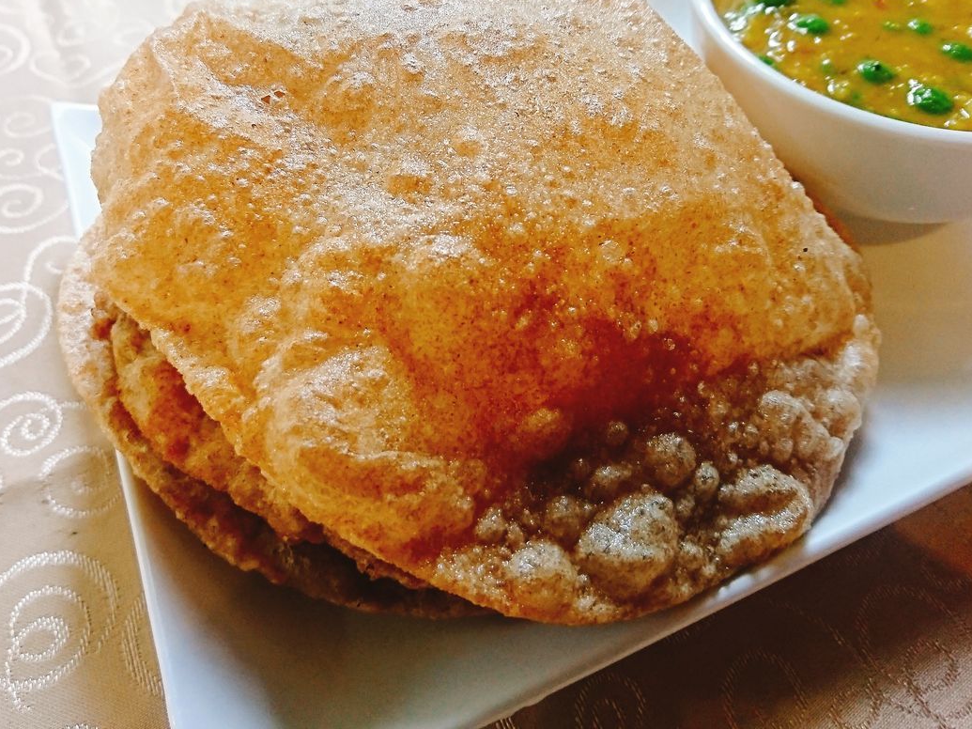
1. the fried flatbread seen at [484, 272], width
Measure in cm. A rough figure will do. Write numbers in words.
Fourteen centimetres
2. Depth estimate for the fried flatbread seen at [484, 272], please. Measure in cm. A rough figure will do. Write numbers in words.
Twenty centimetres
